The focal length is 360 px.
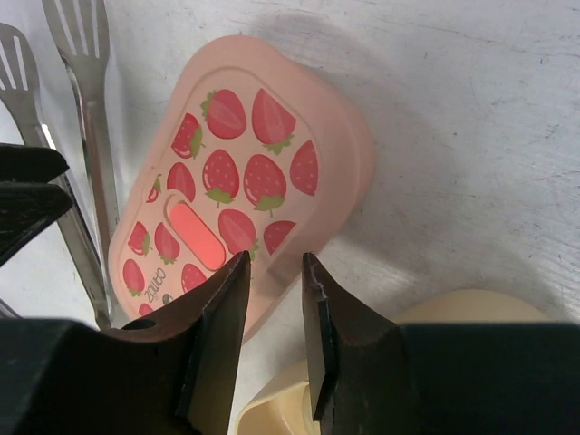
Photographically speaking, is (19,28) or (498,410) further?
(19,28)

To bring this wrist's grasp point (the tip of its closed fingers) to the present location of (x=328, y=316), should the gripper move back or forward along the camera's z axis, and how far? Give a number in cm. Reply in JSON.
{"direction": "back", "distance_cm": 6.6}

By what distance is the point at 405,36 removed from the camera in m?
0.161

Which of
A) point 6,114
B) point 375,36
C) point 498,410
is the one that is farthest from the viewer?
point 6,114

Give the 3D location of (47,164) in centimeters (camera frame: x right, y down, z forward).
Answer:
(-14.2, -3.4, 20.6)

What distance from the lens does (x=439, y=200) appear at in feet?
0.557

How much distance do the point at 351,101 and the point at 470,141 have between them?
0.196ft

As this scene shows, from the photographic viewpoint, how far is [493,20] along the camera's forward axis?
14.4cm

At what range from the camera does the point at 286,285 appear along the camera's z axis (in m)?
0.162

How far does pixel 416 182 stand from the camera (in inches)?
6.82

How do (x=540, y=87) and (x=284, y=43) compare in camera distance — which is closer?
(x=540, y=87)

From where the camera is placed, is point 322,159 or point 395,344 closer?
point 395,344

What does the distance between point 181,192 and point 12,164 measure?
104mm

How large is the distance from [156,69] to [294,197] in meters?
0.160

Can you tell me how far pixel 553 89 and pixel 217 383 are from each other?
0.162 meters

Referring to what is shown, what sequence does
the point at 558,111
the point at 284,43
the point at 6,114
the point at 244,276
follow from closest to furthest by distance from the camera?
the point at 244,276 → the point at 558,111 → the point at 284,43 → the point at 6,114

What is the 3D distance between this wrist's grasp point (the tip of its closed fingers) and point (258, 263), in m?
0.016

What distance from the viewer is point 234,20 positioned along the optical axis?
20.2 cm

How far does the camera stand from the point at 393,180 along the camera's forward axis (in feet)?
0.585

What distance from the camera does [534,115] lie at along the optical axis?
0.144 metres

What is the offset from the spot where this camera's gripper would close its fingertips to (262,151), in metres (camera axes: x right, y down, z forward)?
(-0.005, -0.047, 0.001)

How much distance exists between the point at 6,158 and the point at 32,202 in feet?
0.181

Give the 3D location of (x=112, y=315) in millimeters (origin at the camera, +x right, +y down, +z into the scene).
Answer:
(-157, 82, 311)

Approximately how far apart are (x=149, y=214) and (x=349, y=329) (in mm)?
154

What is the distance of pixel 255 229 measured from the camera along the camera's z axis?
0.161 metres

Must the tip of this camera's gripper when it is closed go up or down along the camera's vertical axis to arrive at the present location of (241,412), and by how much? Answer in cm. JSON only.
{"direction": "down", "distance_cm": 9.3}

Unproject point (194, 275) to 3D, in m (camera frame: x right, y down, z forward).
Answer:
(-0.051, 0.028, 0.188)
